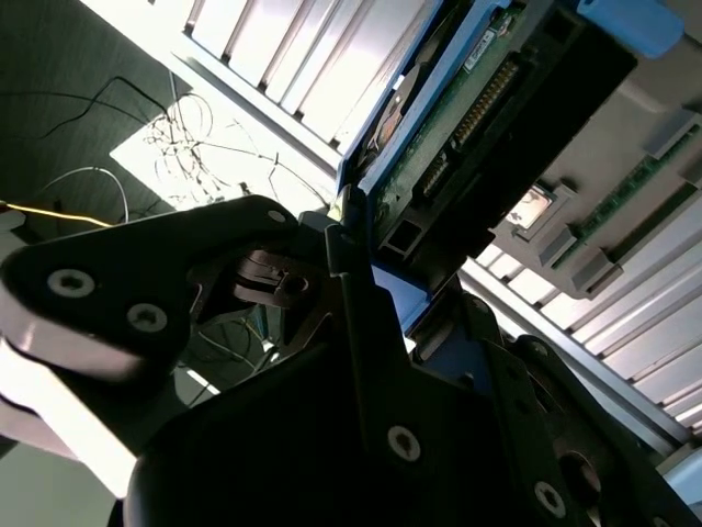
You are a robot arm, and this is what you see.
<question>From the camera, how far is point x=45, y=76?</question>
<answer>1379 mm.</answer>
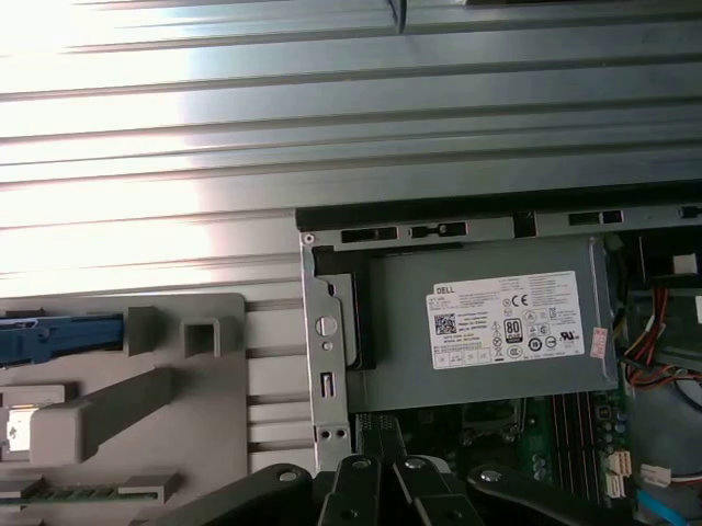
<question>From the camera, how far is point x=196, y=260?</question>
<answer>375 mm.</answer>
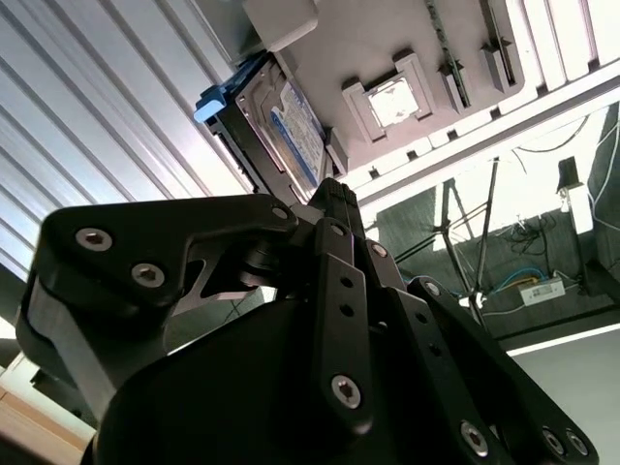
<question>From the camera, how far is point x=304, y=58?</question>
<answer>316 mm.</answer>
